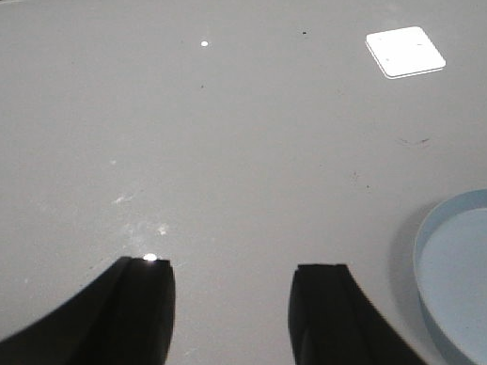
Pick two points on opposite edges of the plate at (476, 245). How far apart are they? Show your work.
True size ≈ 16.0 cm
Opposite edges: (475, 191), (475, 363)
Apparent size = 363 - 191 = 172 px
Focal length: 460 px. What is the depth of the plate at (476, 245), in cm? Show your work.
Depth = focal length × true size / apparent size = 460 × 16.0 / 172 = 42.8 cm
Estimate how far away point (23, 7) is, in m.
0.67
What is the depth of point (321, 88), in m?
0.56
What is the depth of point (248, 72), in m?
0.58
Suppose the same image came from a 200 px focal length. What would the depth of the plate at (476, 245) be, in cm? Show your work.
Depth = focal length × true size / apparent size = 200 × 16.0 / 172 = 18.6 cm
